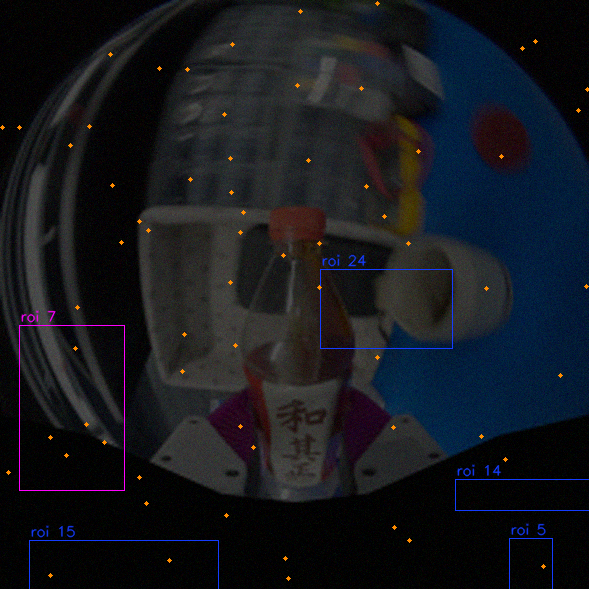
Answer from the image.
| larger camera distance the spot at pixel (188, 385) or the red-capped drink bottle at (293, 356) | The spot at pixel (188, 385). |
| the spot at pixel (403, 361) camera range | 15.2 in. |
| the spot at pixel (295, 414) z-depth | 3.6 in. |
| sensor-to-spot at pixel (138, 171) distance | 14.2 in. |
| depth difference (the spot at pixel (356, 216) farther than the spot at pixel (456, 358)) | 7.4 in. |
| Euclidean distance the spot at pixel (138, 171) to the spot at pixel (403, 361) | 26.8 in. |
